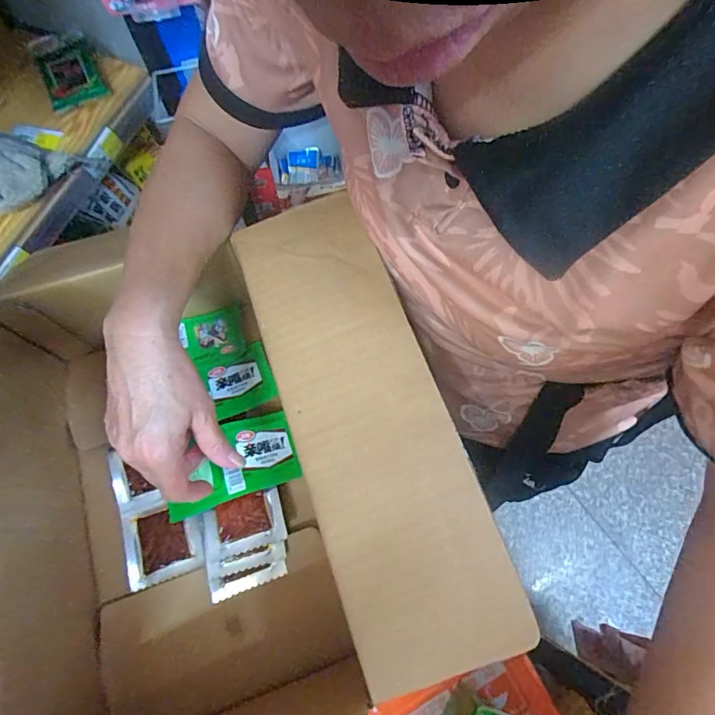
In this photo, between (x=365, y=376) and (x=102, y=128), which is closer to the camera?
(x=365, y=376)

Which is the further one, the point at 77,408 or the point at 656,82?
the point at 77,408

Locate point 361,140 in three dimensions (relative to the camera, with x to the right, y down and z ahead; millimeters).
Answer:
(3, -135, 273)

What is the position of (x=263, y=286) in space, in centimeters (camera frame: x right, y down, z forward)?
(-7.6, -5.7, 35.8)

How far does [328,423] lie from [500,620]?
162mm

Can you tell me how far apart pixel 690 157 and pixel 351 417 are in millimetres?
229

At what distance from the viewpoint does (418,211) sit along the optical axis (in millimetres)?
272

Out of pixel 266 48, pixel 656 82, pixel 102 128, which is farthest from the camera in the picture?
pixel 102 128

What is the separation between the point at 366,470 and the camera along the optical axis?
0.980 feet

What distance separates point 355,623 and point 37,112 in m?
1.003

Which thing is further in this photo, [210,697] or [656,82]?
[210,697]

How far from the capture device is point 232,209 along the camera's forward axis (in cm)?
38.1

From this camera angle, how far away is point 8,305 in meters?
0.366

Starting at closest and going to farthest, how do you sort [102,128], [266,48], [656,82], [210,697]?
[656,82]
[266,48]
[210,697]
[102,128]

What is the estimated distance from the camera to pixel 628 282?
19.3 cm

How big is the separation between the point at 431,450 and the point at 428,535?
54mm

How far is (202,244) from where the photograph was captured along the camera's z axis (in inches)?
13.88

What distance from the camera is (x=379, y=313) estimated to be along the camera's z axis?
1.102 feet

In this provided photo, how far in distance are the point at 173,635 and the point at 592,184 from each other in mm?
438

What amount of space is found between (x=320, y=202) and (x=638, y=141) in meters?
0.259

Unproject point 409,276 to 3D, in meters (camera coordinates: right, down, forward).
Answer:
(0.038, -0.059, 0.322)

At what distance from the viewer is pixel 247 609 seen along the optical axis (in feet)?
1.250

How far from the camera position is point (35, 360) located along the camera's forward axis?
0.406 meters
